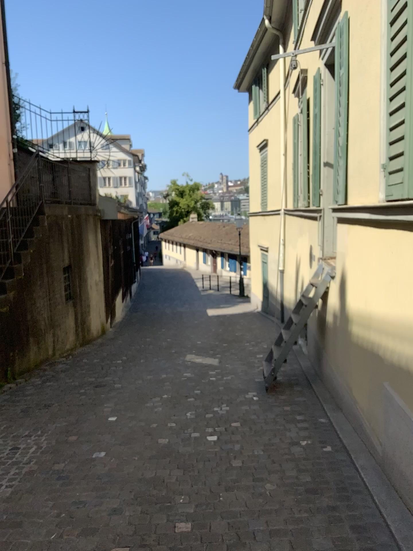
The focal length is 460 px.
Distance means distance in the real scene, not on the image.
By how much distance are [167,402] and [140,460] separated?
4.85 ft

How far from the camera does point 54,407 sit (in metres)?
5.00

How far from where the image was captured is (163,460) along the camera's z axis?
11.4 ft

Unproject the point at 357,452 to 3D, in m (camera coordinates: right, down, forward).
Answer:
(1.08, 1.28, 3.34)

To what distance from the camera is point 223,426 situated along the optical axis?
4148mm

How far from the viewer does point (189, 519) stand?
2.65 m

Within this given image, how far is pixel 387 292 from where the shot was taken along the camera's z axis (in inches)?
113

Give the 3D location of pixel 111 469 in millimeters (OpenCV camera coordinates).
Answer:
(-694, 1418, 3363)

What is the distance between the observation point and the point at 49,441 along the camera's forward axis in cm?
398

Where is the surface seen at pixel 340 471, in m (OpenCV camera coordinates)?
(0.90, 1.34, 3.15)

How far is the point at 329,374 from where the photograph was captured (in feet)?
15.5

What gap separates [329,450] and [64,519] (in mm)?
1930

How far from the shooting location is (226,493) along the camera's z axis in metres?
2.94

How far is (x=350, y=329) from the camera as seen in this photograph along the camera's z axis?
154 inches

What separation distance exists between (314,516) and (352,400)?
1362 mm
